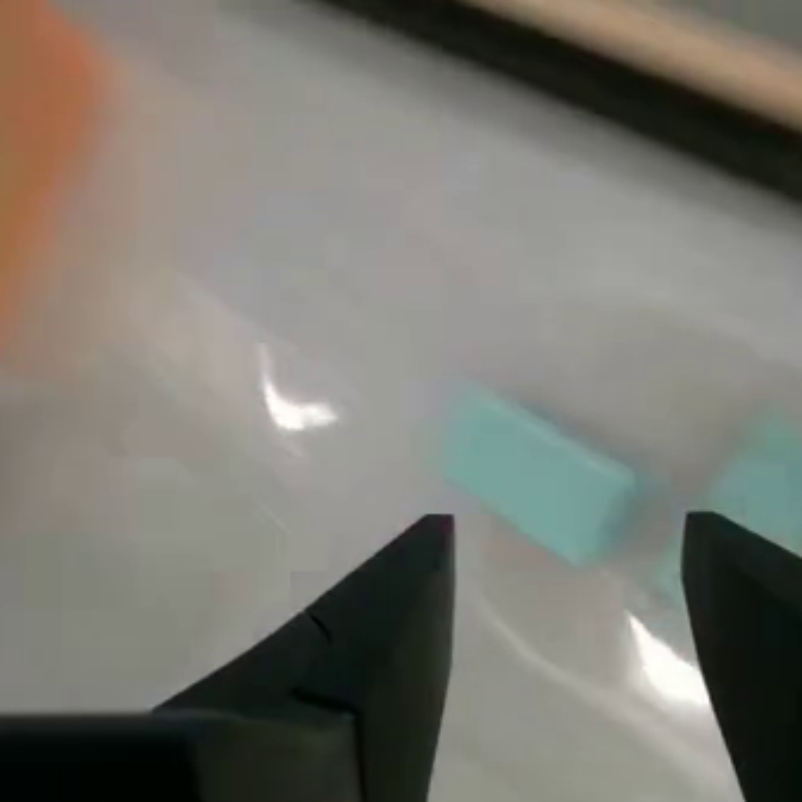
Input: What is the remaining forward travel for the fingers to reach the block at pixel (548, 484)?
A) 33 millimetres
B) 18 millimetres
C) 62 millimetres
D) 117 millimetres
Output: D) 117 millimetres
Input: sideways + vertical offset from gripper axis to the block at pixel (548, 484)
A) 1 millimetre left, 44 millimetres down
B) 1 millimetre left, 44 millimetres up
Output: A) 1 millimetre left, 44 millimetres down
